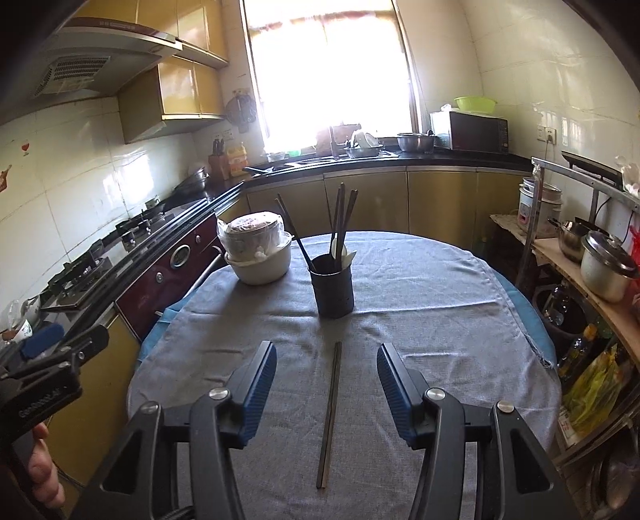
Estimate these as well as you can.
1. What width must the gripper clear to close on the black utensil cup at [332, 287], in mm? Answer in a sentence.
To grasp the black utensil cup at [332, 287], the gripper must open about 70 mm.
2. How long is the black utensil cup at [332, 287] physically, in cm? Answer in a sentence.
Along its longest axis, the black utensil cup at [332, 287] measures 12.6 cm.
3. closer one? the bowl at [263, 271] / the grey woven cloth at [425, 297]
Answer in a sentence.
Of the bowl at [263, 271] and the grey woven cloth at [425, 297], the camera is closer to the grey woven cloth.
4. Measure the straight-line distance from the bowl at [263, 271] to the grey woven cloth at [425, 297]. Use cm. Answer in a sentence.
Measured in 3D, the distance from the bowl at [263, 271] to the grey woven cloth at [425, 297] is 37.6 cm.
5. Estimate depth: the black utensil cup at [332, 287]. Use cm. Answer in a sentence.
Along the camera's viewing axis, the black utensil cup at [332, 287] is 43.4 cm out.
